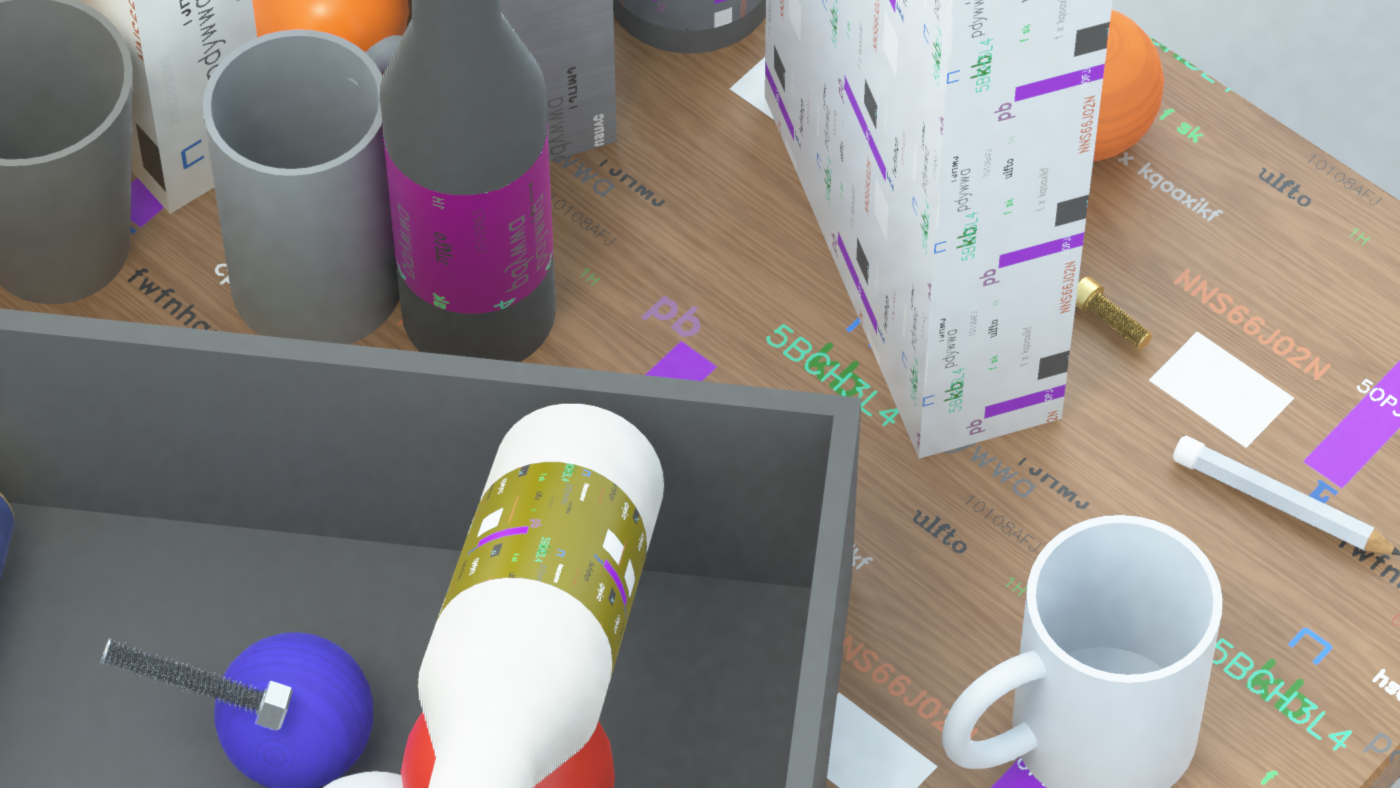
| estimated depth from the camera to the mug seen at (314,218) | 1.6 m |
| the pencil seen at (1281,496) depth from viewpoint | 1.6 m |
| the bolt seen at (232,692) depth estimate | 1.5 m |
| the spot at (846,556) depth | 1.6 m |
